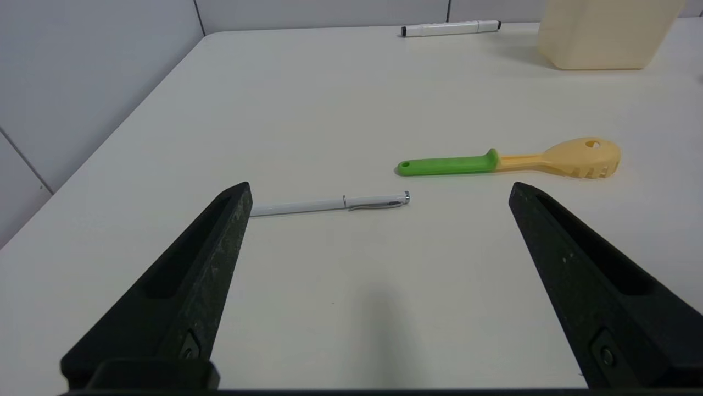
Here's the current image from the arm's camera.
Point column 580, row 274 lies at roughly 3.3 inches from the camera.
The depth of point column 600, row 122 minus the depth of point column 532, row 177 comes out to 2.4 inches.
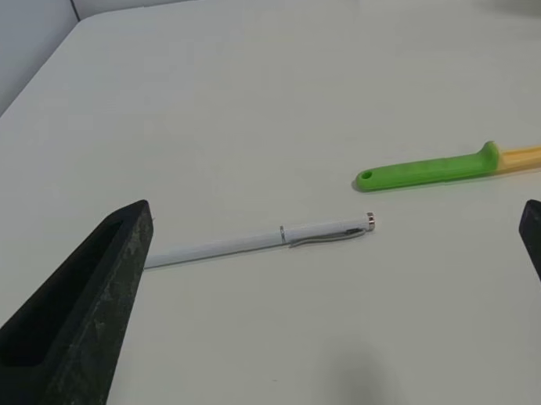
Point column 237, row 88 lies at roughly 16.0 inches from the camera.
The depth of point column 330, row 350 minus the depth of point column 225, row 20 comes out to -13.1 inches.
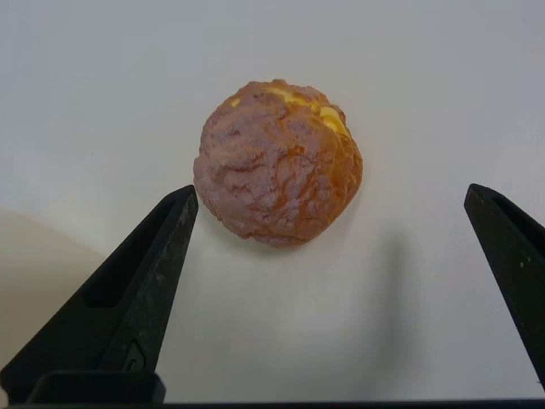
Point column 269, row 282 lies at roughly 7.5 inches from the camera.
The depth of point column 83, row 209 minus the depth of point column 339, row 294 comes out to 2.0 inches.
